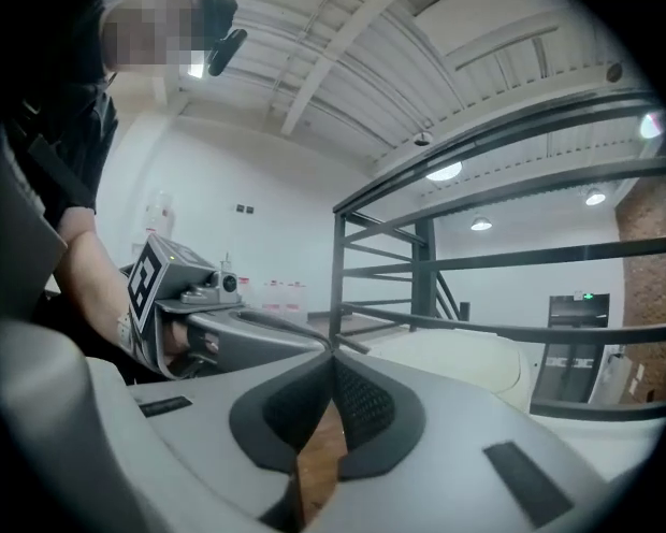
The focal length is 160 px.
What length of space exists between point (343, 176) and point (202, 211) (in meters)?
2.498

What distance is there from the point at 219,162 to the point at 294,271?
6.535 ft

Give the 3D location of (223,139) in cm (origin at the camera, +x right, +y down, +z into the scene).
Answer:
(-171.1, -199.6, 187.5)

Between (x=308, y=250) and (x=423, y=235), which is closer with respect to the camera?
(x=423, y=235)

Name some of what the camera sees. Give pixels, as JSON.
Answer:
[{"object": "bin", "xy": [453, 354]}]

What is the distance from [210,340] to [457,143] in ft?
2.376

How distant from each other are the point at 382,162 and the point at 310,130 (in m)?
1.642

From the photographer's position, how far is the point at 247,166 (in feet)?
6.821

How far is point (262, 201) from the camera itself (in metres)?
2.175

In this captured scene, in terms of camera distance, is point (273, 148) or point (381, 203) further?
point (381, 203)

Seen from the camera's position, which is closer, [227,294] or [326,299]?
[227,294]

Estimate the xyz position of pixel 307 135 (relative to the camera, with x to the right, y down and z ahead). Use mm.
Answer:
(-492, -2530, 2638)

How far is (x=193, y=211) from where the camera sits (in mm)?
1699

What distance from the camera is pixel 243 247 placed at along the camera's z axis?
199.8 centimetres

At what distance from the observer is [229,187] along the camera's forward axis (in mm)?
1944

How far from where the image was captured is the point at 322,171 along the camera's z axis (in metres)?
2.738

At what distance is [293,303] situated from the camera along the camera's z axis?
212.3 centimetres

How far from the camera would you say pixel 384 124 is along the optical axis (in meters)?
2.322
